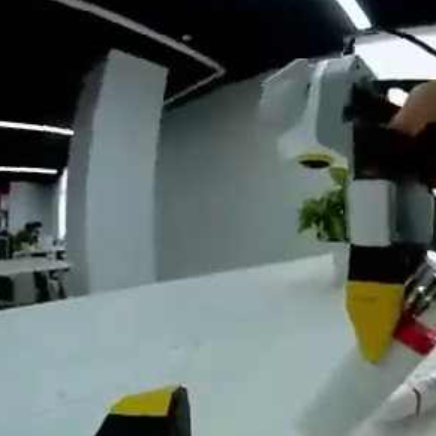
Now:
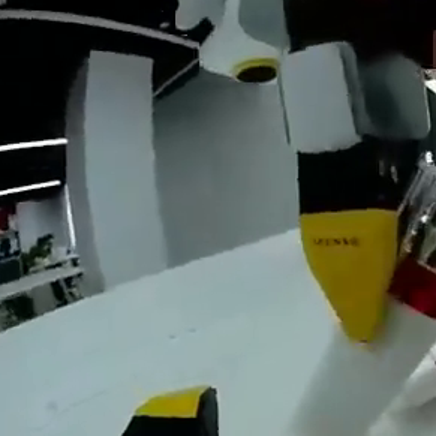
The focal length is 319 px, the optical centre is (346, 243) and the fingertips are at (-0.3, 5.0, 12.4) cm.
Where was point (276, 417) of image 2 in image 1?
[278, 417]
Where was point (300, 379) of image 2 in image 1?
[297, 392]
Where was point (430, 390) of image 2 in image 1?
[405, 409]
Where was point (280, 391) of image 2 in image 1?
[280, 399]
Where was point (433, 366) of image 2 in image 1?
[410, 391]
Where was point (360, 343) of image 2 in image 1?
[371, 364]
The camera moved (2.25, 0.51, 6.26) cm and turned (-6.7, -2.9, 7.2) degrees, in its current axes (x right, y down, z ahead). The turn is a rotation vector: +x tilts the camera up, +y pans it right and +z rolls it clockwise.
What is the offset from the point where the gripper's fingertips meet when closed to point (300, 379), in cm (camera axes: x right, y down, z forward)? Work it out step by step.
Same point in image 1: (297, 392)
Lens distortion: noticeable, but triangulation still works here
Corrected for the turn = (297, 392) rotated by (6.7, 2.9, -7.2) degrees = (331, 352)
Parallax in x = 331 - 300 = 31 px
Pixels from centre = 331 - 346 = -15 px
Depth = (focal length · move right - pixels from centre · move ahead) / parallax = (319 · 2.25 - (-15) · 6.26) / 31 = (717.75 - (-93.9)) / 31 = 811.65 / 31 = 26.2 cm
Right of the camera ≈ -4.1 cm
Down from the camera ≈ 12.0 cm
Offset = (right, down, depth) - fingertips = (-4.1, 12.0, 26.2) - (-0.3, 5.0, 12.4) = (-3.8, 7.0, 13.8) cm
Between the fingers? no
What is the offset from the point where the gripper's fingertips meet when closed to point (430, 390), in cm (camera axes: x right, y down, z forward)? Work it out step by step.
Same point in image 1: (405, 409)
Lens distortion: too large to triangulate
Depth by eye ≈ 19.3 cm
Right of the camera ≈ 5.7 cm
Down from the camera ≈ 9.9 cm
Offset = (right, down, depth) - fingertips = (5.7, 9.9, 19.3) - (-0.3, 5.0, 12.4) = (6.0, 4.9, 6.9) cm
Between the fingers? no
